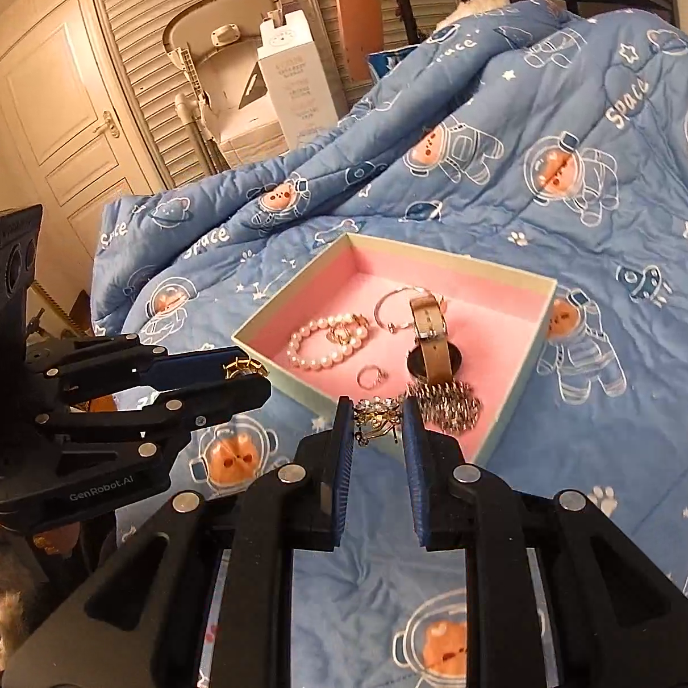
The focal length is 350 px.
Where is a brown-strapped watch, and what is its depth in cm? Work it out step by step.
Position in the image: (432, 363)
Edges: (433, 383), (436, 299)
Size in the image = √((436 - 433)² + (383 - 299)²) = 84 px
True size ≈ 5.6 cm
Depth = focal length × true size / size in the image = 350 × 5.6 / 84 = 23.3 cm
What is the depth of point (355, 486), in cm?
20.1
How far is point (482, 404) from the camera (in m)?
0.224
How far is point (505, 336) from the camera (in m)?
0.259
